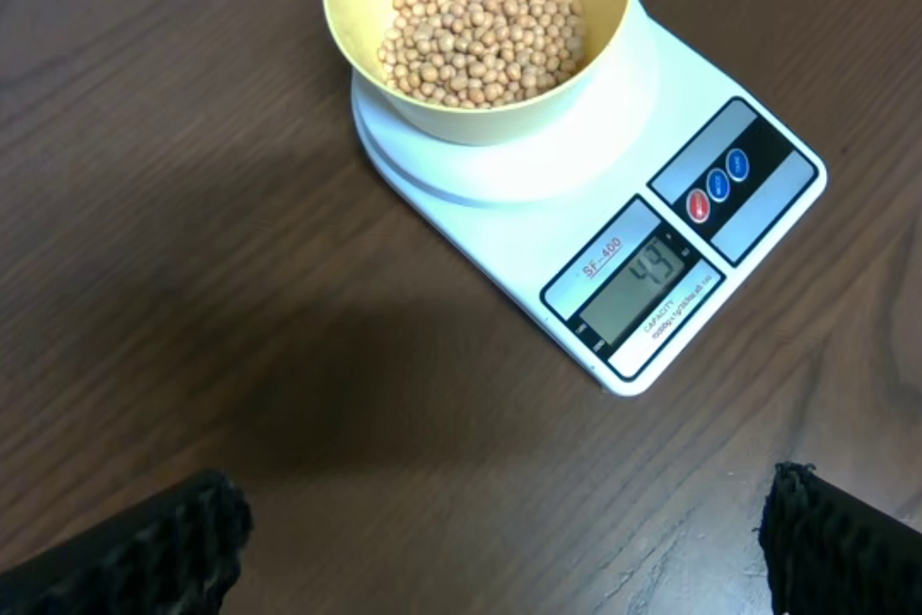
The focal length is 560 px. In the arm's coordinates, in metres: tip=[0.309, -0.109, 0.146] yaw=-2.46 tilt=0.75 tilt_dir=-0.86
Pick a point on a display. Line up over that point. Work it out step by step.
Display: at (637, 284)
Spot straight below the gripper: (515, 488)
Offset right in the picture: about 0.054 m
Offset up in the picture: about 0.087 m
Picture right, in the arm's axes = (cos(yaw), sin(yaw)) = (cos(-2.46), sin(-2.46)) = (-0.777, -0.630)
Picture up, in the arm's axes = (-sin(yaw), cos(yaw)) = (0.630, -0.777)
Move = offset right * picture right + offset up * picture up = 0.054 * (-0.777, -0.630) + 0.087 * (0.630, -0.777) = (0.013, -0.102) m
New position = tip + move = (0.309, -0.109) + (0.013, -0.102) = (0.322, -0.211) m
Distance to move = sqrt(0.013^2 + (-0.102)^2) = 0.103 m
Lined up before the move (within 0.02 m)? 0.103 >= 0.02, so no
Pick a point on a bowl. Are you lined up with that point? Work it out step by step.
Bowl: at (531, 111)
Spot straight below the gripper: (515, 488)
Offset right in the picture: about 0.005 m
Offset up in the picture: about 0.132 m
Picture right, in the arm's axes = (cos(yaw), sin(yaw)) = (cos(-2.46), sin(-2.46)) = (-0.777, -0.630)
Picture up, in the arm's axes = (-sin(yaw), cos(yaw)) = (0.630, -0.777)
Move = offset right * picture right + offset up * picture up = 0.005 * (-0.777, -0.630) + 0.132 * (0.630, -0.777) = (0.079, -0.106) m
New position = tip + move = (0.309, -0.109) + (0.079, -0.106) = (0.388, -0.215) m
Distance to move = sqrt(0.079^2 + (-0.106)^2) = 0.132 m
Lined up (within 0.02 m)? 0.132 >= 0.02, so no
